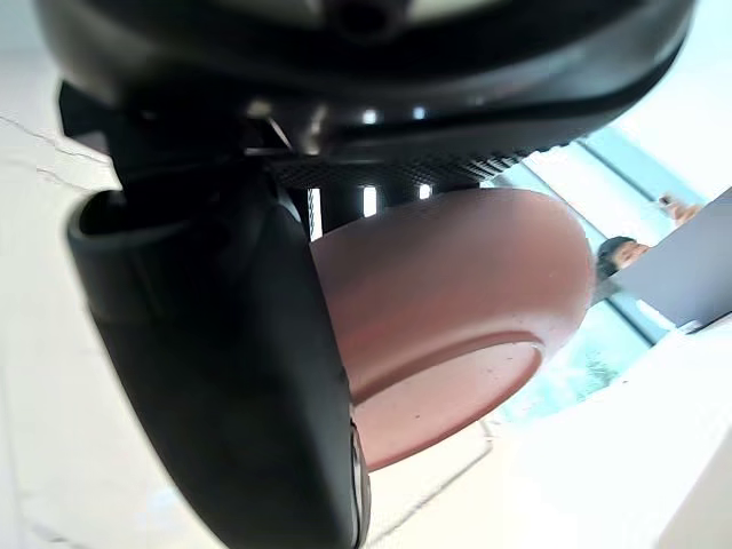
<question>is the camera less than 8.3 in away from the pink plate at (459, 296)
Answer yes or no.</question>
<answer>Yes.</answer>
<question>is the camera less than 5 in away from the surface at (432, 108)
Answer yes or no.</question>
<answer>Yes.</answer>
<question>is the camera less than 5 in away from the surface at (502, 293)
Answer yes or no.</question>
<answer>Yes.</answer>
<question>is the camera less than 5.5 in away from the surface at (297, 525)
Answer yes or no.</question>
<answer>Yes.</answer>
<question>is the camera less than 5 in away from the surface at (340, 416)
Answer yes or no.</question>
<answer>Yes.</answer>
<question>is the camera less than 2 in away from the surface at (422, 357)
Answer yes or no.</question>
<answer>No.</answer>
